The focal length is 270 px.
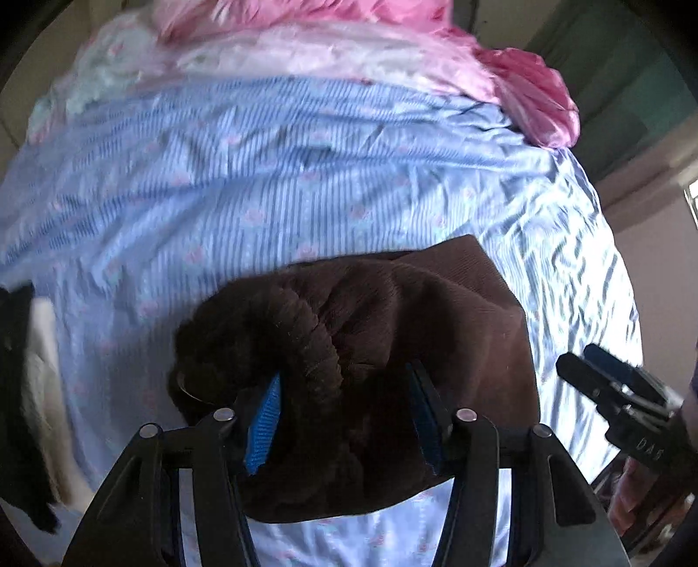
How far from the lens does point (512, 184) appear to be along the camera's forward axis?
34.7 centimetres

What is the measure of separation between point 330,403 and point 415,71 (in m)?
0.486

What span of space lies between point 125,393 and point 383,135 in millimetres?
387

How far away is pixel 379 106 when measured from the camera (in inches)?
12.39

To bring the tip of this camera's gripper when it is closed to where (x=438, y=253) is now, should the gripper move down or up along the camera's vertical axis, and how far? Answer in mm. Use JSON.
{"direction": "up", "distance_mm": 69}

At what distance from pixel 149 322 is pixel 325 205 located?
0.204m

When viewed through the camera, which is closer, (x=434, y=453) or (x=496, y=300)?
(x=434, y=453)

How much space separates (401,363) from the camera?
12.4 cm

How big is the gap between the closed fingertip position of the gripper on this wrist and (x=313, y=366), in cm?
2.8

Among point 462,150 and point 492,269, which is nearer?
point 492,269

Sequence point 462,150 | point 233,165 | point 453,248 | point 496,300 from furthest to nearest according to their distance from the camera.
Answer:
point 462,150 → point 233,165 → point 453,248 → point 496,300

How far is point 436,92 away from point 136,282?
51.7 centimetres

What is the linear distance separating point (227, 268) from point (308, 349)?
151mm

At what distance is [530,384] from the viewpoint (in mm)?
167

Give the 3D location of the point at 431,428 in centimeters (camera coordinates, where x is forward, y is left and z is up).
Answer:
(7.4, -2.7, -4.1)

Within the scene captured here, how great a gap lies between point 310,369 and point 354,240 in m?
0.168

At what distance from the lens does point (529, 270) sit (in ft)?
1.059

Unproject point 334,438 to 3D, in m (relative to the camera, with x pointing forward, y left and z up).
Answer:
(0.103, 0.005, -0.061)

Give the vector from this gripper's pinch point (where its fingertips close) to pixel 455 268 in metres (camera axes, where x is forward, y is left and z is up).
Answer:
(0.069, -0.088, 0.057)

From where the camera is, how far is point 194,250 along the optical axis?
21.5 cm

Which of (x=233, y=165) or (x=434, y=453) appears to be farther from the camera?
(x=233, y=165)

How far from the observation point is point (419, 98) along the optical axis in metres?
0.343

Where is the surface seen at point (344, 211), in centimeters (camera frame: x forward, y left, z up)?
(25.7, 0.1, 8.4)

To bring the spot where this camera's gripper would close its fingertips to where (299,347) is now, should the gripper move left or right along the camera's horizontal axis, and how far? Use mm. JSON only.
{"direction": "left", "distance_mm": 18}

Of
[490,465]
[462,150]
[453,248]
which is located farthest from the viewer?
[462,150]

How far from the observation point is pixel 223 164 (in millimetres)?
236

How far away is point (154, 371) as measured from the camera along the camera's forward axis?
0.616ft
